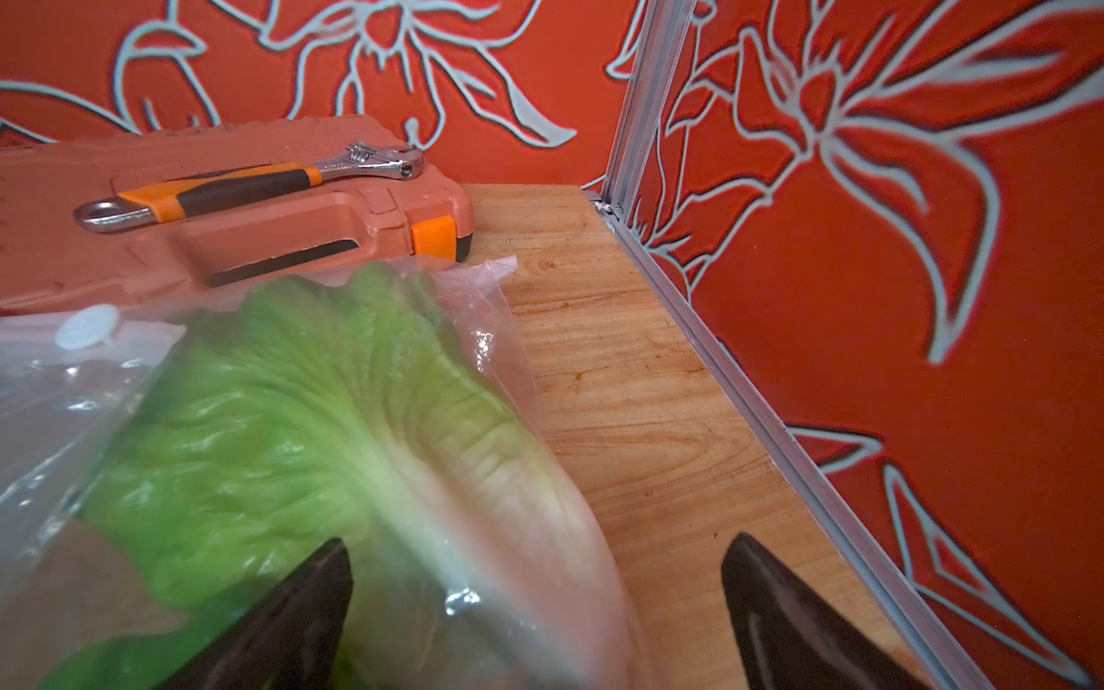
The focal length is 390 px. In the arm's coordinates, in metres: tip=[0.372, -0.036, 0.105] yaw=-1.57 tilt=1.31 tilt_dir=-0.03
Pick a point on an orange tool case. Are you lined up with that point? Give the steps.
Orange tool case: pixel (358, 219)
Going straight down, the gripper lands at: (509, 652)
Error right in the image ≈ -0.127 m
Error up in the image ≈ 0.215 m
Image right, in the arm's axes = (cos(yaw), sin(yaw)) = (cos(-1.57), sin(-1.57)) = (0.001, -1.000)
Image up, in the arm's axes = (-sin(yaw), cos(yaw)) = (1.000, 0.001)
Move = error right × image right + error up × image up = -0.127 × (0.001, -1.000) + 0.215 × (1.000, 0.001) = (0.215, 0.127) m
Target = tip + move = (0.372, -0.036) + (0.215, 0.127) = (0.587, 0.091) m
Length of the move = √(0.215² + 0.127²) = 0.250 m
Lined up (within 0.02 m)? 0.250 ≥ 0.02, so no
